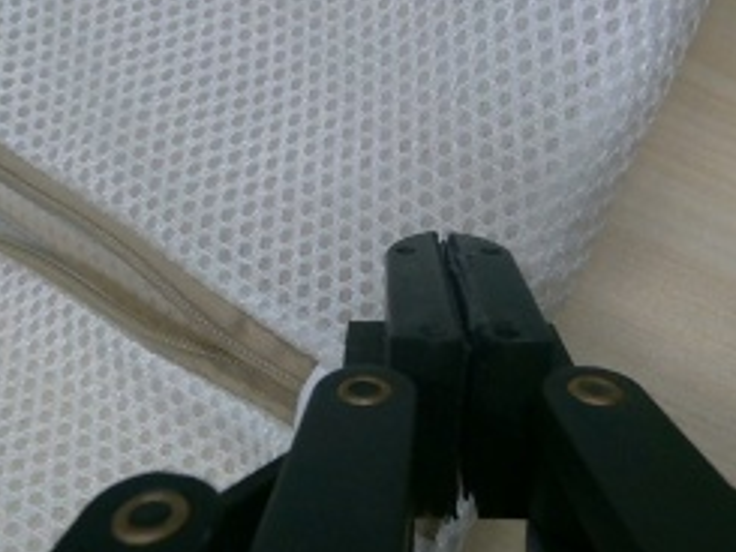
Give the depth of the spot at 313,310 relative to the camera. I need it in cm. Answer in JSON.
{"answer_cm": 12.5}
The spot at 728,349 nearer to the lens than the spot at 431,367? Answer in JSON.
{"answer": false}
How far away from the viewer does the spot at 322,211 sit, in cm? Answer in JSON.
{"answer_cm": 13.6}
Distance, the spot at 728,349 to the spot at 322,211, in cm? Answer in JSON.
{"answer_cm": 8.8}
the depth at the spot at 358,385, in cm? Answer in JSON.
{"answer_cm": 7.4}
From where this photo was taken, how far away is the spot at 181,223, in cm? Answer in JSON.
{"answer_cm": 14.1}
From this vantage point, how far off is the spot at 521,409, in cm? Answer in JSON.
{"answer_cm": 7.7}
